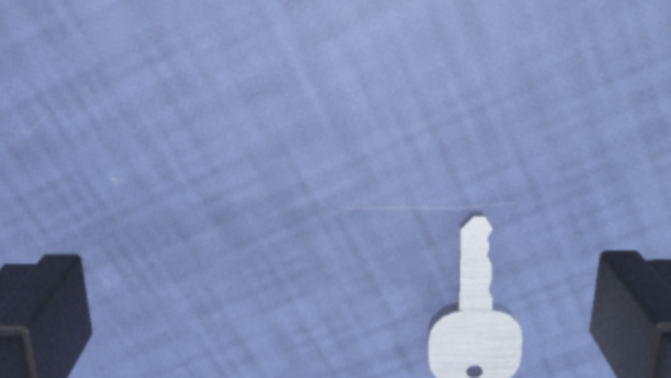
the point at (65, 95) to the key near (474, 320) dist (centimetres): 10.2
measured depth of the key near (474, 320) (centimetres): 16.5
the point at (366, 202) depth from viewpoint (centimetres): 15.8
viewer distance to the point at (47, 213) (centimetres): 16.2
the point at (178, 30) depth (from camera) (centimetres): 14.4
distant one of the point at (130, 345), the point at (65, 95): point at (130, 345)
